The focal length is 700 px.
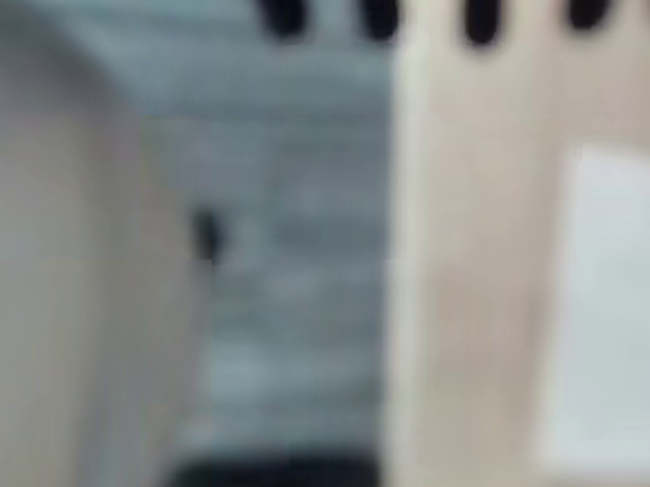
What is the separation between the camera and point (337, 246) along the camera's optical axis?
30.58 inches

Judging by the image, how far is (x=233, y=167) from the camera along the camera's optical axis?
0.78 metres

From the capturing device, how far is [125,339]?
0.15 m

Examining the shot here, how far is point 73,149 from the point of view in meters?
0.15

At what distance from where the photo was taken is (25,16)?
149 millimetres

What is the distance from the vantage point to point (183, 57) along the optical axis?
78.2 cm

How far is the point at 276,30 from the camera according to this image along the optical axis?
5.31 inches

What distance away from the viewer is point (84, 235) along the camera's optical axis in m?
0.14

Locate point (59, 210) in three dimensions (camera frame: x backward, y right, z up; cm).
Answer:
(-14.1, -4.8, 0.6)

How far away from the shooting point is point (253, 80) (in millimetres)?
781

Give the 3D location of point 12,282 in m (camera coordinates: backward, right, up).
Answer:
(-0.130, -0.051, -0.007)
